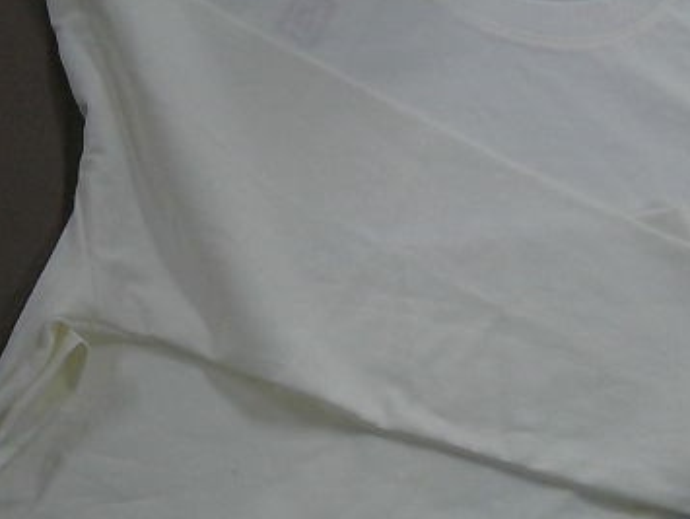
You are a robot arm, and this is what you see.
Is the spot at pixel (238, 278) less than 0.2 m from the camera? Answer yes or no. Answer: no
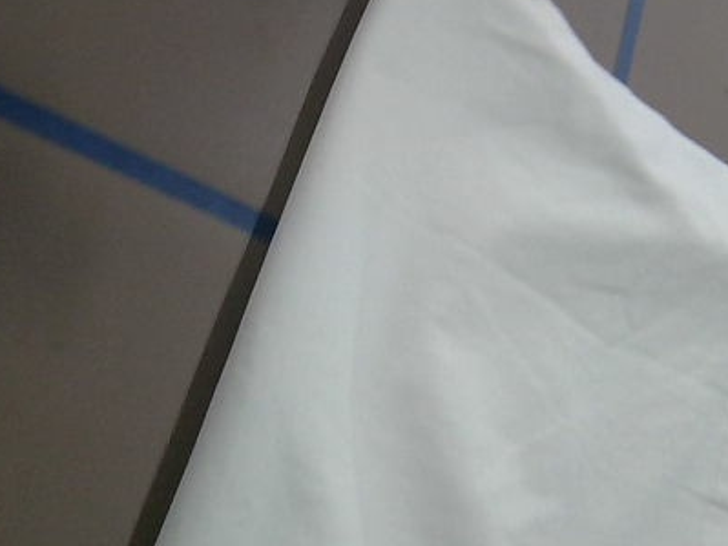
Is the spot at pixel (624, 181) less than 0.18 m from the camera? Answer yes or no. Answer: no
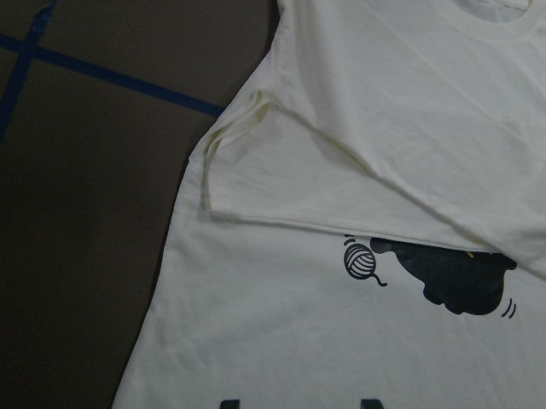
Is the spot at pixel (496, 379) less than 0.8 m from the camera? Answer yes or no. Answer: yes
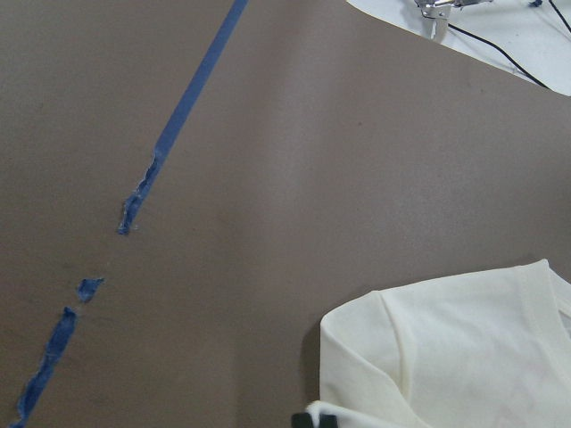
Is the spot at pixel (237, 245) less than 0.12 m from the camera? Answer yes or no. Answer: no
